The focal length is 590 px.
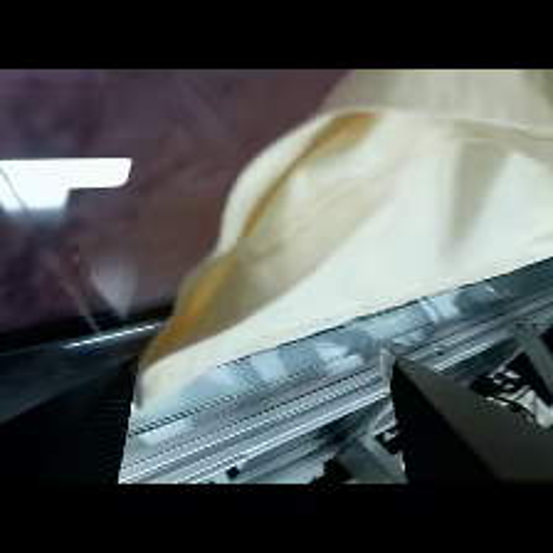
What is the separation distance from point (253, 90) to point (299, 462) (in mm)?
418

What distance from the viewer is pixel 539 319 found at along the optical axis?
2.101ft

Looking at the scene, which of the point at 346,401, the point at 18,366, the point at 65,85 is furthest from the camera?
the point at 346,401

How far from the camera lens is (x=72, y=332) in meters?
0.236

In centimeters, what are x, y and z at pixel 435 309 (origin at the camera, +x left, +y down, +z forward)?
(-14.3, 1.9, 47.7)

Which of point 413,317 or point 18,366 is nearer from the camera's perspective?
point 18,366

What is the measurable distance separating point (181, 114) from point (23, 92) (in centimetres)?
5.1

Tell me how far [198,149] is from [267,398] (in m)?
0.234

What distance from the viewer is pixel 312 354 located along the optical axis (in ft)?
1.280

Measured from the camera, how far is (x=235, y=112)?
0.204m

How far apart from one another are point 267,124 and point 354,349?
246mm

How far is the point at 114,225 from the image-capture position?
208 millimetres

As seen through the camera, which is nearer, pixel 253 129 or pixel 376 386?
pixel 253 129

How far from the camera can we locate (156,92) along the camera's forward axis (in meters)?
0.180

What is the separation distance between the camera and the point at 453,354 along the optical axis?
53.6cm

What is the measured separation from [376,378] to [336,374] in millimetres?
40

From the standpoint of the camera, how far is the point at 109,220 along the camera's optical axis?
0.205 metres

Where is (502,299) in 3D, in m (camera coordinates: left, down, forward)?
(-0.241, 0.013, 0.583)

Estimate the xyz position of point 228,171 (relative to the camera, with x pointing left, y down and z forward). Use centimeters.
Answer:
(1.1, -4.3, 22.2)

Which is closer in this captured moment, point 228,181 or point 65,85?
point 65,85

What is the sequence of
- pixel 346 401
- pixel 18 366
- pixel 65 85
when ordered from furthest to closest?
pixel 346 401, pixel 18 366, pixel 65 85

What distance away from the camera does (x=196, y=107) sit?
0.193 m

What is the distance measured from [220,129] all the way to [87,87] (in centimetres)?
5.3
